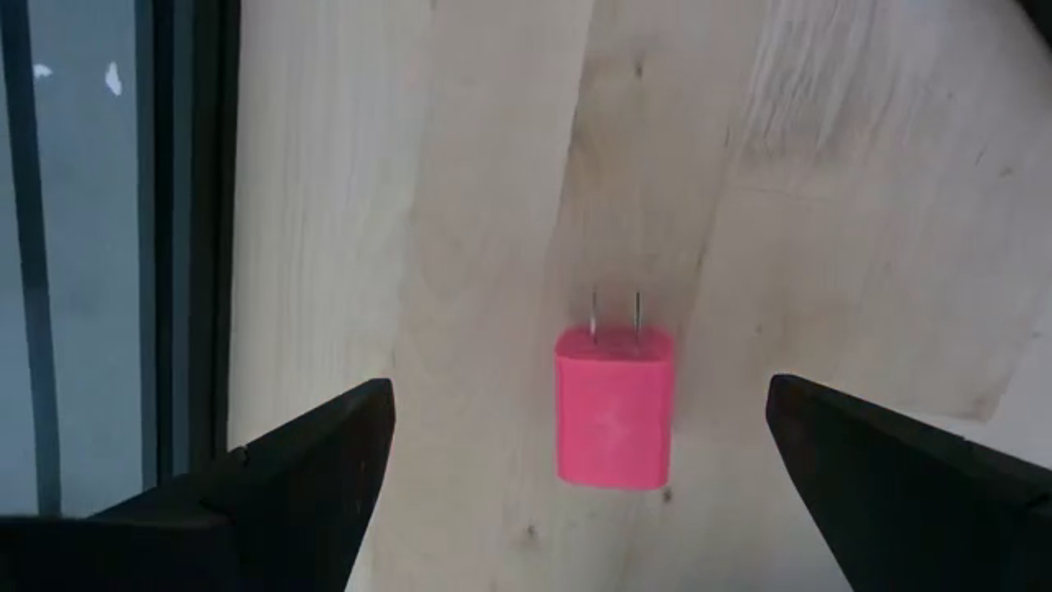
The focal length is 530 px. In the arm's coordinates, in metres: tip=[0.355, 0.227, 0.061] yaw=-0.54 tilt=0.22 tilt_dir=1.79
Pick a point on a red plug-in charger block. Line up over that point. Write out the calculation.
Red plug-in charger block: at (615, 370)
Going straight down, the gripper lands at: (590, 340)
Error right in the picture ≈ 0.008 m
Error up in the picture ≈ -0.005 m
Picture right, in the arm's axes = (cos(yaw), sin(yaw)) = (cos(-0.54), sin(-0.54)) = (0.858, -0.514)
Picture up, in the arm's axes = (-sin(yaw), cos(yaw)) = (0.514, 0.858)
Move = error right · picture right + error up · picture up = 0.008 · (0.858, -0.514) + (-0.005) · (0.514, 0.858) = (0.004, -0.008) m
New position = tip + move = (0.355, 0.227) + (0.004, -0.008) = (0.359, 0.219) m
Length of the move = √(0.004² + (-0.008)²) = 0.009 m
Lined up before the move (within 0.02 m)? 0.009 < 0.02, so yes
